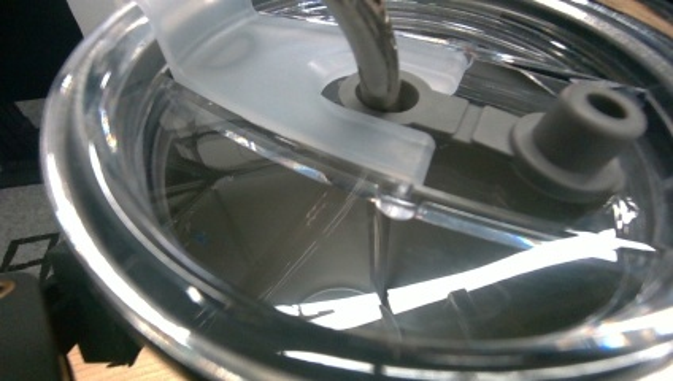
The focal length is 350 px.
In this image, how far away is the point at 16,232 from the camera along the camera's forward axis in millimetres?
999

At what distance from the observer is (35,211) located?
1.041 meters

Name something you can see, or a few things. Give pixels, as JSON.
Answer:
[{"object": "round clear plastic lid", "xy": [238, 96]}]

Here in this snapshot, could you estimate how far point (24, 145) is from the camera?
1.130 meters
